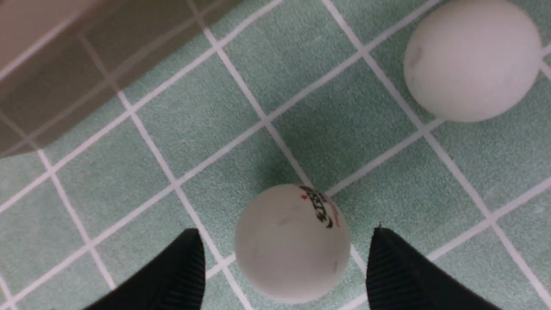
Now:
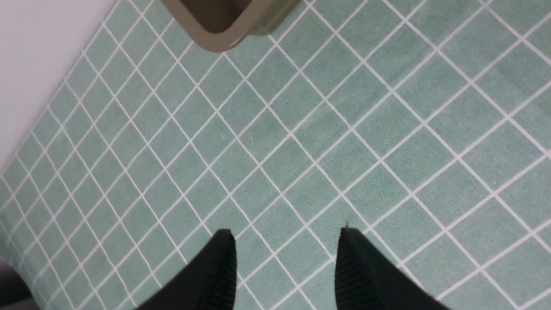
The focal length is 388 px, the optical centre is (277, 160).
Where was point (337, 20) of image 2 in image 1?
[183, 160]
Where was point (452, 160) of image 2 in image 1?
out of view
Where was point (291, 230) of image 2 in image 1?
out of view
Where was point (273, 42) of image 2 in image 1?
[43, 168]
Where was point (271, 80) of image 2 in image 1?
[27, 249]
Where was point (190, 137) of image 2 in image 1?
out of view
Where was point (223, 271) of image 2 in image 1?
on the gripper
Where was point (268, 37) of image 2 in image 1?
[35, 154]
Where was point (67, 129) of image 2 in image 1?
out of view
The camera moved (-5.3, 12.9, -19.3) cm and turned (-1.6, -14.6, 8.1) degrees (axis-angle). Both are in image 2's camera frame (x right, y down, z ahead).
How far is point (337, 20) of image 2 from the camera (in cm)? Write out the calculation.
In image 1: (183, 160)
Lens distortion: small
With the camera's turn undone = (183, 160) rotated by (1.6, 14.6, -8.1) degrees = (283, 155)
Parallax in y = 155 − 20 = 135 px
Pixels from centre = 155 − 160 = -5 px
Depth = (focal length × move down − pixels from centre × move ahead) ÷ parallax = (388 × 12.9 − (-5) × (-19.3)) ÷ 135 = (5005.2 − 96.5) ÷ 135 = 4908.7 ÷ 135 = 36.4 cm
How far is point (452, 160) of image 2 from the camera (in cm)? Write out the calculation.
In image 1: out of view, so can't triangulate
Depth by eye ≈ 32.5 cm
